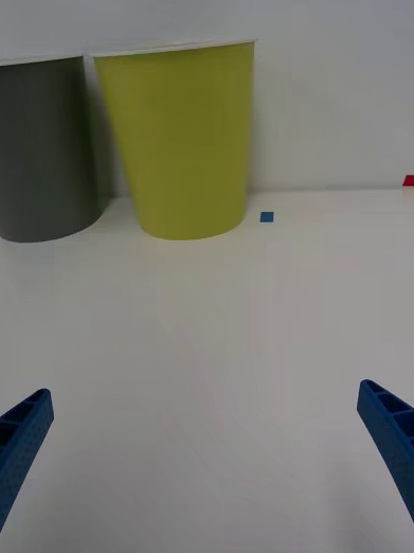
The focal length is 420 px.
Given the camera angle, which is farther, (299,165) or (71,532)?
(299,165)

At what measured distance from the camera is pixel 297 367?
338mm

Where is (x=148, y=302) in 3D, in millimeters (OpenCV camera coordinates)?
(-61, 27, 437)

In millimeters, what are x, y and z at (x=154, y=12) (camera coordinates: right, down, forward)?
(-72, -363, 564)

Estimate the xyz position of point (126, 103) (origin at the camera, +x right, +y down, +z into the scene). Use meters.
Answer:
(-0.091, -0.197, 0.469)

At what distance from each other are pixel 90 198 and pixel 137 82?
0.724ft

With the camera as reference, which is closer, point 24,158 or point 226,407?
point 226,407

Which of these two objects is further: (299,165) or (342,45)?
(299,165)

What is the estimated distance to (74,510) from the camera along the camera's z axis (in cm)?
24.9

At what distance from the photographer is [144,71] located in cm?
43.5

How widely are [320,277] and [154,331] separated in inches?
7.52

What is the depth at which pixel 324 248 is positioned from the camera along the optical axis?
510 mm

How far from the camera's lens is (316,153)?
25.85 inches

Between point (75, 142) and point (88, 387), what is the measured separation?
356mm

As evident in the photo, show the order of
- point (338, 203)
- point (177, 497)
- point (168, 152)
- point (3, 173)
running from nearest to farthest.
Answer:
point (177, 497) → point (168, 152) → point (3, 173) → point (338, 203)

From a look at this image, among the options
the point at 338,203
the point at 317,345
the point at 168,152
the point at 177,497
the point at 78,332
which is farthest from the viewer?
the point at 338,203

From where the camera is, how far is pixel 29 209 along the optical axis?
0.56 meters

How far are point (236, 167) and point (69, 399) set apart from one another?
34.9 centimetres

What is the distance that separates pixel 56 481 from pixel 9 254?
14.90 inches

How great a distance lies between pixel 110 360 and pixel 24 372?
0.244ft

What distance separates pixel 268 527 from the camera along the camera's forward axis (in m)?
0.23

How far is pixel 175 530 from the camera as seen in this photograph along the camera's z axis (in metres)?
0.23

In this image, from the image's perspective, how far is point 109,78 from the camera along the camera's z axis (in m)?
0.47
